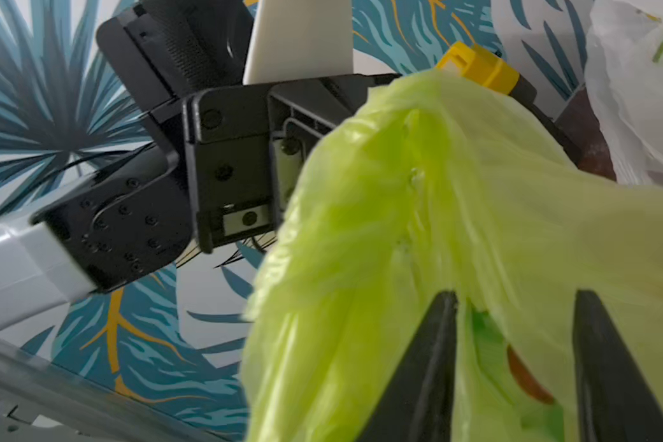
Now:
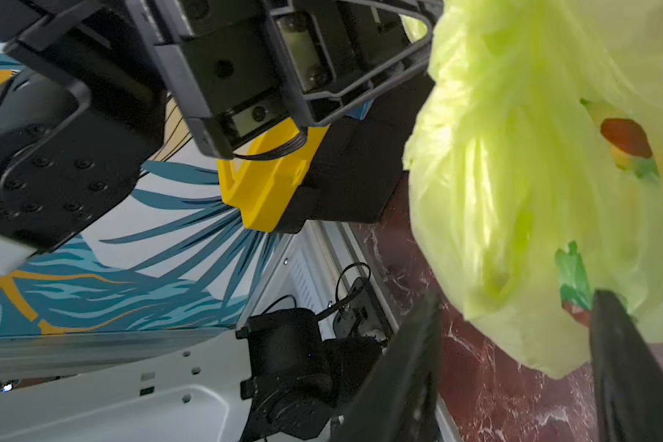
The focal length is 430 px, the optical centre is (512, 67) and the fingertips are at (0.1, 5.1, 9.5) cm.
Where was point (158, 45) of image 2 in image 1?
[186, 142]
